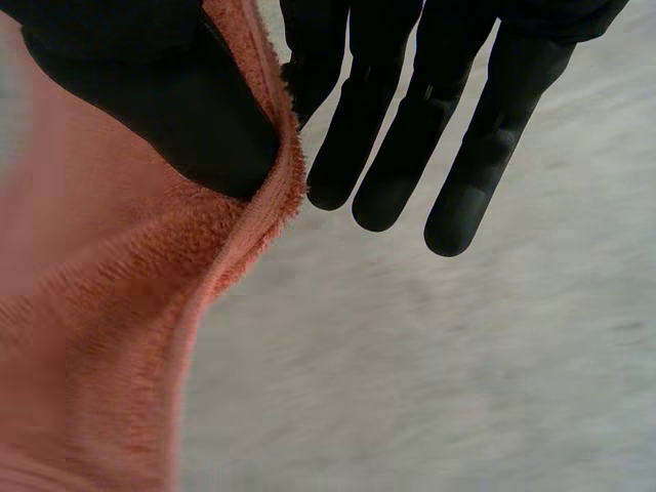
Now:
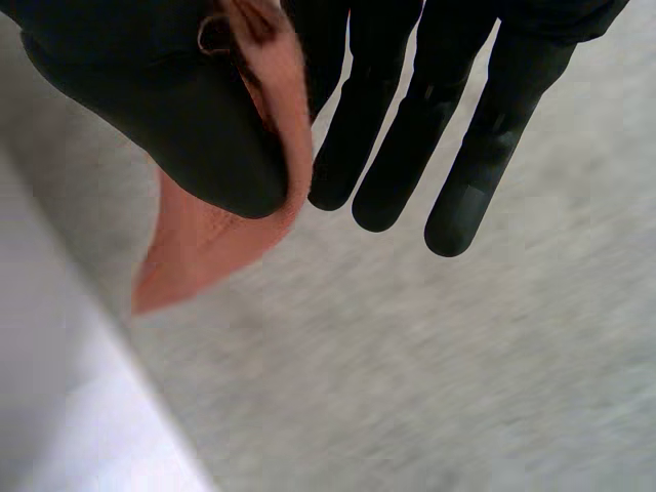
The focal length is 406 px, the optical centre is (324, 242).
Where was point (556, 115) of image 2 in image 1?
[484, 324]
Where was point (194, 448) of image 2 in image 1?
out of view
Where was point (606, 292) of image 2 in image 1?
out of view
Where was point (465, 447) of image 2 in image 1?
out of view
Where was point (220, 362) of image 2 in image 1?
out of view
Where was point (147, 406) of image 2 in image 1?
out of view
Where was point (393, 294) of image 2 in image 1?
[313, 469]
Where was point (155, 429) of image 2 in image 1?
out of view
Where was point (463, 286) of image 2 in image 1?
[381, 472]
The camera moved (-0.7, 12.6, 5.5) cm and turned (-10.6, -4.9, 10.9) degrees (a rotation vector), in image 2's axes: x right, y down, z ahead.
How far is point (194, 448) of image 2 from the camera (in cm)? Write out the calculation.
In image 1: out of view, so can't triangulate
Depth ≈ 53.6 cm
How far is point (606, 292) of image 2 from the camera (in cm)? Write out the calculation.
In image 1: out of view, so can't triangulate
Depth ≈ 51.2 cm
